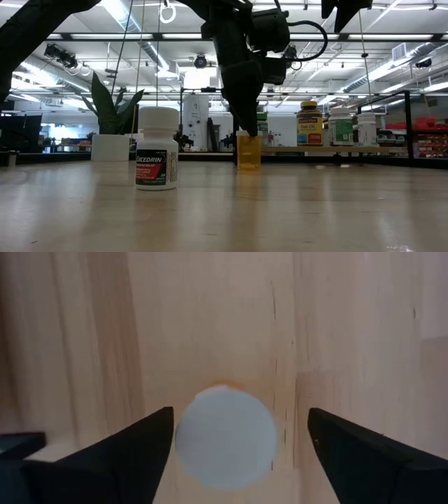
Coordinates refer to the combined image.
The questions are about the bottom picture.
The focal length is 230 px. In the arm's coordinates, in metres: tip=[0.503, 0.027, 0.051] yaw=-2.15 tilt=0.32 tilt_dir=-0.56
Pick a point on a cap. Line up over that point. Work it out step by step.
Cap: at (225, 437)
Going straight down, the gripper lands at: (246, 419)
Error right in the image ≈ -0.010 m
Error up in the image ≈ -0.004 m
Image right, in the arm's axes = (cos(yaw), sin(yaw)) = (cos(-2.15), sin(-2.15)) = (-0.547, -0.837)
Image up, in the arm's axes = (-sin(yaw), cos(yaw)) = (0.837, -0.547)
Move = error right × image right + error up × image up = -0.010 × (-0.547, -0.837) + (-0.004) × (0.837, -0.547) = (0.002, 0.011) m
New position = tip + move = (0.503, 0.027) + (0.002, 0.011) = (0.505, 0.038) m
Distance to move = √(0.002² + 0.011²) = 0.011 m
Lined up already (within 0.02 m)? 0.011 < 0.02, so yes
